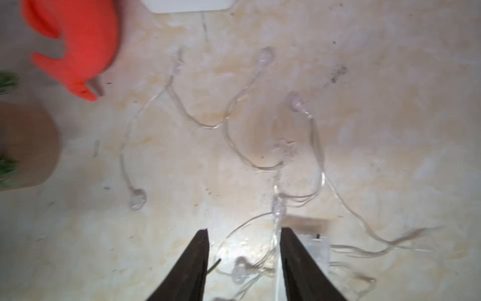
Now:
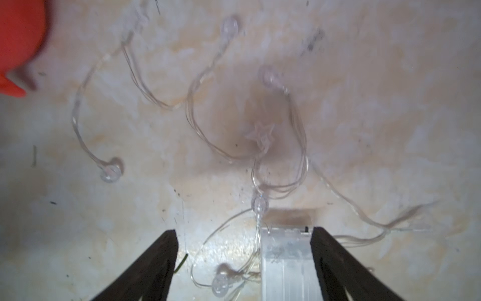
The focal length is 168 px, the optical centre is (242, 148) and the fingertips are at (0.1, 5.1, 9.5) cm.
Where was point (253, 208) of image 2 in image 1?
[273, 212]
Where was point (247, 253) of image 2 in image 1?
[263, 250]
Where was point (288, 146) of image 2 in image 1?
[307, 163]
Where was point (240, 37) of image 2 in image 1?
[273, 66]
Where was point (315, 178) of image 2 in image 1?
[329, 193]
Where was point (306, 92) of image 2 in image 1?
[326, 118]
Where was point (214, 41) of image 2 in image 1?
[251, 68]
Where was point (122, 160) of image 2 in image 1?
[165, 159]
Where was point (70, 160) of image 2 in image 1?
[123, 155]
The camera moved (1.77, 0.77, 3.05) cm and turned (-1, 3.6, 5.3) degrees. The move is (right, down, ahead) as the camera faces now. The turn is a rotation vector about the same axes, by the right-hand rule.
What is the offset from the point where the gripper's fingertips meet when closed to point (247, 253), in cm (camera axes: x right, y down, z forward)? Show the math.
Same point in image 1: (263, 250)
Lens distortion: small
Corrected for the turn = (263, 250) rotated by (1, -3.6, -5.3) degrees = (261, 243)
Shift in x = 261 - 247 = 14 px
Pixels from centre = 261 - 242 = 19 px
Depth = (focal length × move right - pixels from centre × move ahead) / shift = (168 × 1.77 - 19 × 3.05) / 14 = (297.36 - 57.95) / 14 = 239.41 / 14 = 17.1 cm
Right of the camera ≈ 0.5 cm
Down from the camera ≈ 10.0 cm
Offset = (right, down, depth) - fingertips = (0.5, 10.0, 17.1) - (0.1, 5.1, 9.5) = (0.4, 4.9, 7.6) cm
Would the fingertips close on that exact spot? no
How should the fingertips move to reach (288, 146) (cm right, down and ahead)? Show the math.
Same point in image 1: (307, 163)
Lens distortion: small
Corrected for the turn = (307, 163) rotated by (1, -3.6, -5.3) degrees = (296, 154)
Shift in x = 296 - 288 = 8 px, too small to triangulate
Depth ≈ 16.3 cm
Right of the camera = (x - centre x) × depth / focal length = (288 - 242) × 16.3 / 168 = 4.5 cm
Down from the camera = (y - centre y) × depth / focal length = (146 - 148) × 16.3 / 168 = -0.2 cm
Offset = (right, down, depth) - fingertips = (4.5, -0.2, 16.3) - (0.1, 5.1, 9.5) = (4.4, -5.3, 6.8) cm
Would the fingertips close on that exact spot? no
